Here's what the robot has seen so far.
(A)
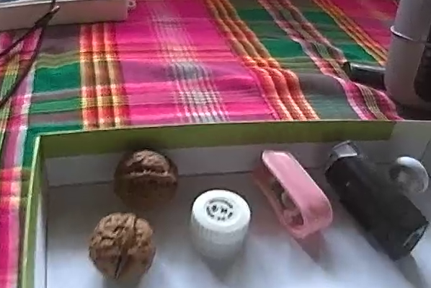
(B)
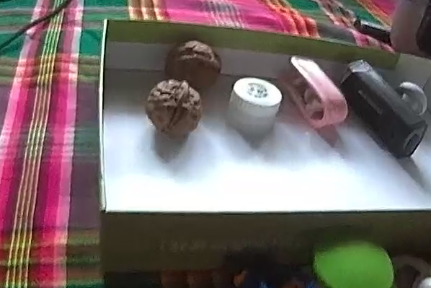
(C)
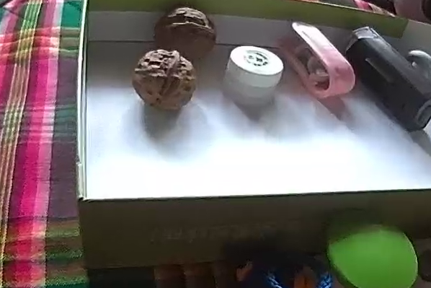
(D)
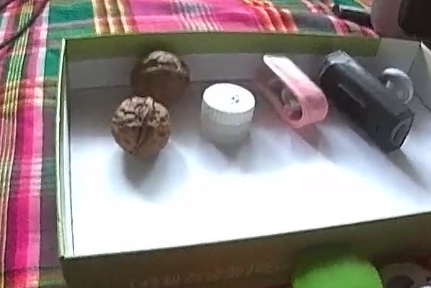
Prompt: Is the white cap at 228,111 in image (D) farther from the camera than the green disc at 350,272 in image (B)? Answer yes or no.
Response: yes

